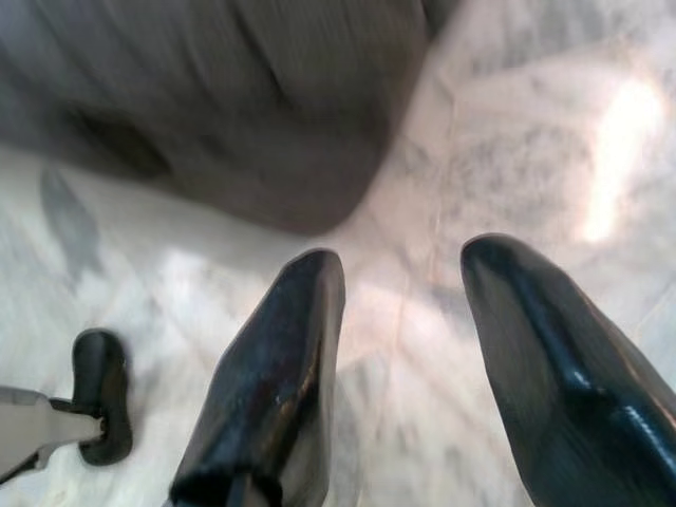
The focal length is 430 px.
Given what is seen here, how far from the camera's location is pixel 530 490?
0.070 metres

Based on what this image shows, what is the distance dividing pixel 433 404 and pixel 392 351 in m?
0.104

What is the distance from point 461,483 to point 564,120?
0.640 m

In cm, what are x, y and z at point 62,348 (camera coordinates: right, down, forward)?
(-42.8, 16.2, 66.8)

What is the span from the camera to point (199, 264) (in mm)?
697

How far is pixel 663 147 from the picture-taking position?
758 mm

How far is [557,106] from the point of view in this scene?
0.767 meters

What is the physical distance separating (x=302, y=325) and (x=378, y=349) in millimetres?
639

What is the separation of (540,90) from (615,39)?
0.190m

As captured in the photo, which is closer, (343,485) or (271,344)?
(271,344)

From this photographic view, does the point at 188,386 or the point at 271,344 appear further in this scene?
the point at 188,386

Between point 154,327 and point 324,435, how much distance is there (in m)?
0.682

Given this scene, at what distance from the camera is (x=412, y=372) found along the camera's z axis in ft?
2.218

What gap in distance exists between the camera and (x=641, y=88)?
781mm

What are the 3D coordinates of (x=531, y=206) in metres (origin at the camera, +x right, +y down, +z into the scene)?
(0.339, -0.067, 0.727)

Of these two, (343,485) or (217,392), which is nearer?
(217,392)

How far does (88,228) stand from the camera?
70.7 centimetres

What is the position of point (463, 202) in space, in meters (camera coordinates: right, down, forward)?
(0.219, -0.074, 0.725)

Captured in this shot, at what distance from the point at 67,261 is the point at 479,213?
0.689 m

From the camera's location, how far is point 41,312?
26.75 inches

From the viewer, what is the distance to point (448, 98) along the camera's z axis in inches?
29.96
